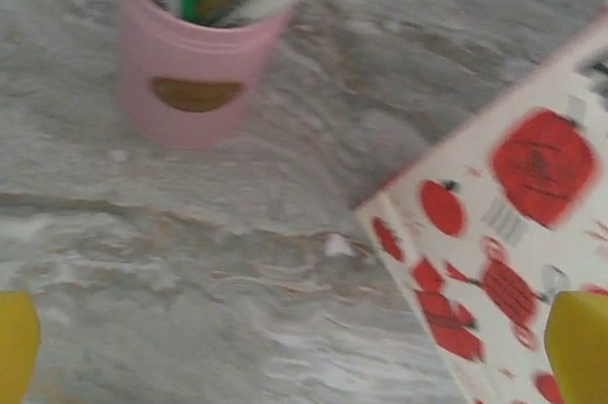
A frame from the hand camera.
forward distance from fingertips along the gripper's axis to the pink cup (cm) = 21.4
TCP lateral offset to the pink cup (cm; count right as positive) = -5.9
